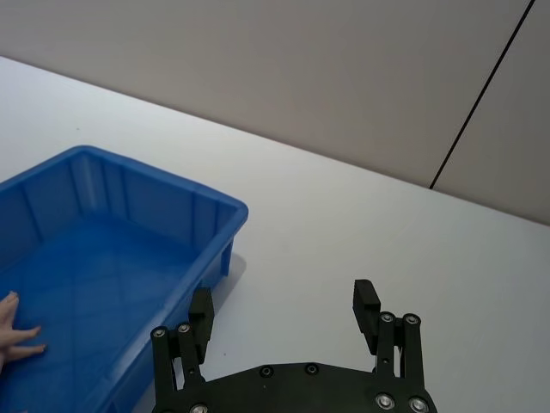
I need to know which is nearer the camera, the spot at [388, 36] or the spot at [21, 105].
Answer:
spot at [388, 36]
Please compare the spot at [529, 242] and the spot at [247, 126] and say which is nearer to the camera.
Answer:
spot at [529, 242]
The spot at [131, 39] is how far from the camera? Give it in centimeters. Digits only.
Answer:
53.7
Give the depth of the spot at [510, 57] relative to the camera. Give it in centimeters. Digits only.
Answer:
40.0
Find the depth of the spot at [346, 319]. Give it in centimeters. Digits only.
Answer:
30.5
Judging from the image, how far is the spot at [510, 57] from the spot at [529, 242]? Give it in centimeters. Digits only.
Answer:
24.0
